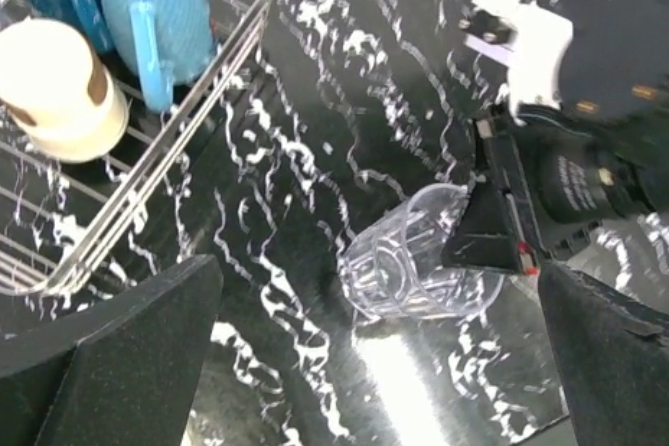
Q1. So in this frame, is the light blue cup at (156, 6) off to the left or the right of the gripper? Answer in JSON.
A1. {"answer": "left"}

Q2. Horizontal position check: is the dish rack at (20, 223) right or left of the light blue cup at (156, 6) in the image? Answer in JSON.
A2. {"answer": "left"}

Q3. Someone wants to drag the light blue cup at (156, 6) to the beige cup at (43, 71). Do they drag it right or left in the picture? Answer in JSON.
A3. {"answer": "left"}

